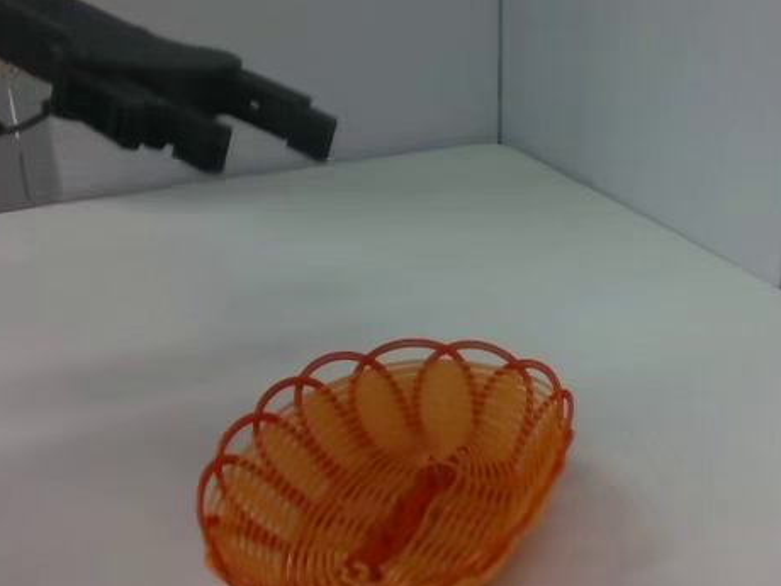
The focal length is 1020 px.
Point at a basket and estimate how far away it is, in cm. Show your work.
Pixel: (399, 476)
Endpoints: (209, 467), (562, 467)
Apparent size = 562 − 209 = 353 px
Physical size ≈ 14.0 cm
Depth = focal length × physical size / apparent size = 1020 × 14.0 / 353 = 40.5 cm
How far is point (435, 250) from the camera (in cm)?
71.9
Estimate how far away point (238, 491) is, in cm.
40.1
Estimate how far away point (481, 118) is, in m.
0.969
